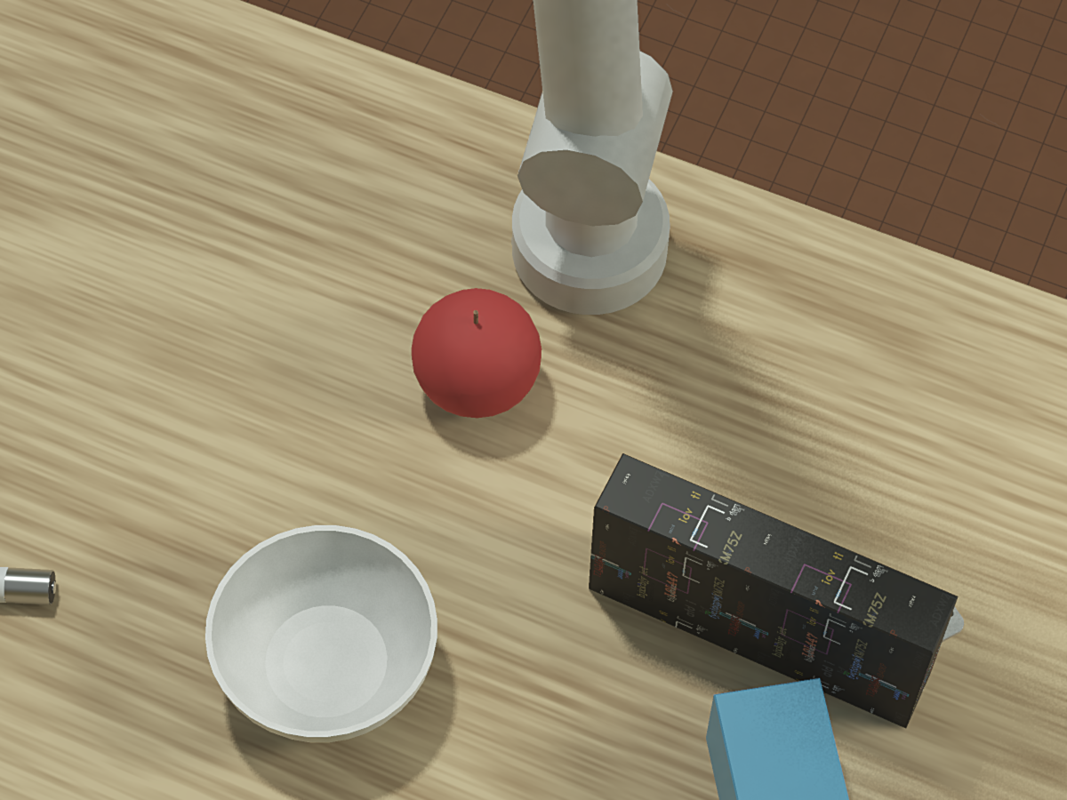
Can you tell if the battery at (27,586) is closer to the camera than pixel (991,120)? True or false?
True.
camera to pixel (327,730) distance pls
Roughly 1.30 m.
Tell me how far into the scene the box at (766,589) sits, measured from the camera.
Roughly 1.26 m.
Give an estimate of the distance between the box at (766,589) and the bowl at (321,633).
Roughly 0.24 m.
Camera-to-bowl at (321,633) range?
Roughly 1.33 m.
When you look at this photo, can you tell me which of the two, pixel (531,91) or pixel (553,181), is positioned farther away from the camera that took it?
Pixel (531,91).
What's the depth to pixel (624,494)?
Roughly 1.27 m.
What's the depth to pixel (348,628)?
Roughly 1.34 m.
